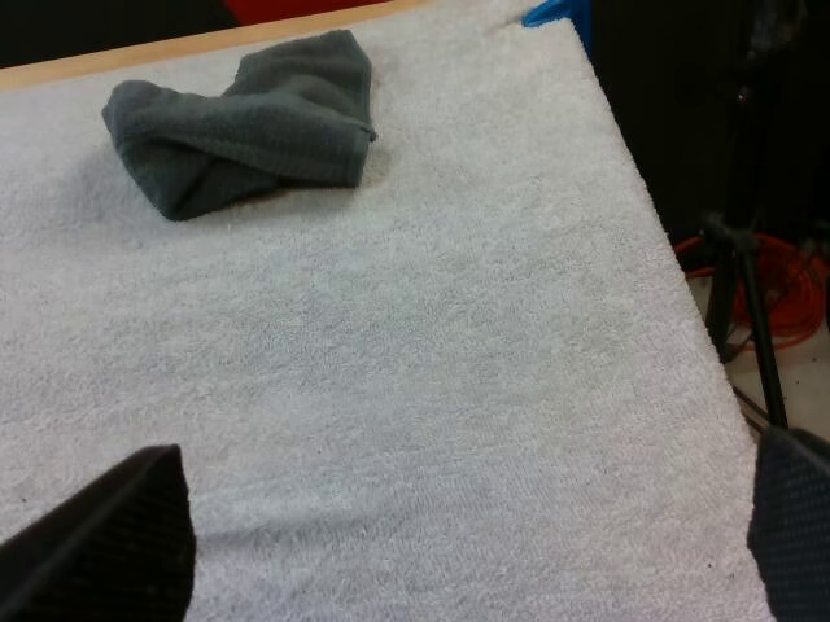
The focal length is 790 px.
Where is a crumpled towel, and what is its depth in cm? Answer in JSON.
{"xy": [239, 125], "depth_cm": 48.8}
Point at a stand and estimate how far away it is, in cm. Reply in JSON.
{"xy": [760, 331], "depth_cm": 103.3}
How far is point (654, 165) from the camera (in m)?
1.131
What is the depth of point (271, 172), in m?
0.503
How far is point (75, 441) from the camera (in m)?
0.408
